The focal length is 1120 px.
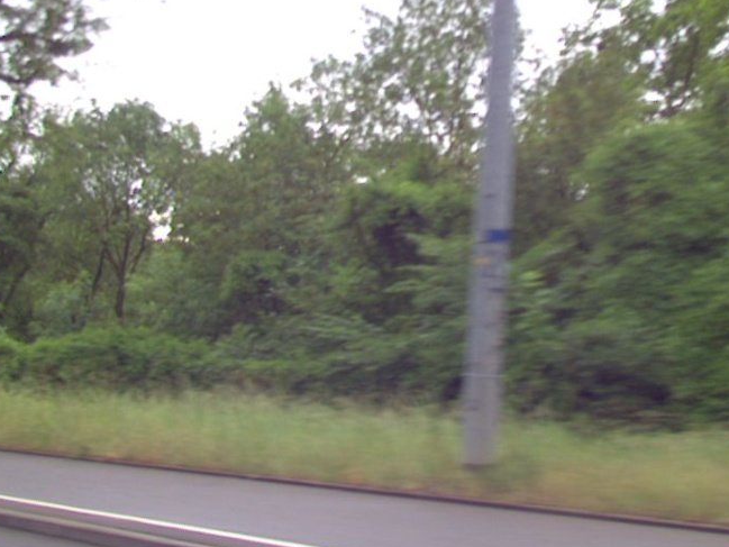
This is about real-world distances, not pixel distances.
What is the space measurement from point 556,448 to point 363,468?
1786 millimetres

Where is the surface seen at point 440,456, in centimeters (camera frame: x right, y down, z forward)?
(74, 171, 1070)

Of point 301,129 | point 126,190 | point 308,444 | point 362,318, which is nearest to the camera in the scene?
point 308,444

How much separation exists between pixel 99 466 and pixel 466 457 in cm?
461

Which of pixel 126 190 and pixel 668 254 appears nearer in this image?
pixel 668 254

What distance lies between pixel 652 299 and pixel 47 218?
156 feet

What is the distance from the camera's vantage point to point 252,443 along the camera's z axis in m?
11.6

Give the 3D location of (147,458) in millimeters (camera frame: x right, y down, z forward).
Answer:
(-2337, 1953, 12087)

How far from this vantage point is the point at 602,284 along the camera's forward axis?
15431 mm

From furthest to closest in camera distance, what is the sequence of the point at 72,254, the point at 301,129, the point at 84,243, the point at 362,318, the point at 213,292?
1. the point at 72,254
2. the point at 84,243
3. the point at 301,129
4. the point at 213,292
5. the point at 362,318

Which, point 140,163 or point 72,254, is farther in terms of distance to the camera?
point 72,254

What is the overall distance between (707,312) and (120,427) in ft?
23.1

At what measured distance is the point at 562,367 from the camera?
13978 millimetres

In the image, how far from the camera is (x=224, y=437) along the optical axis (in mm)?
12594

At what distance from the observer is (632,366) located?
1256 cm

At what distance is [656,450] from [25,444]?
7.62m

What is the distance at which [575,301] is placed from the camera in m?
14.8

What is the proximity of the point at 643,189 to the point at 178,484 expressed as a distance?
7.13 m

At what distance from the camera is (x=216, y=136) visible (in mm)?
45224

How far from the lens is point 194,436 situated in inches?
481

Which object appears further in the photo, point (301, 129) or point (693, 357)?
point (301, 129)

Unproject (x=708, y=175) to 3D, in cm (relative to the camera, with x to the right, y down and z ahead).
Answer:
(435, -120, 1419)

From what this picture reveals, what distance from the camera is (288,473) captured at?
427 inches
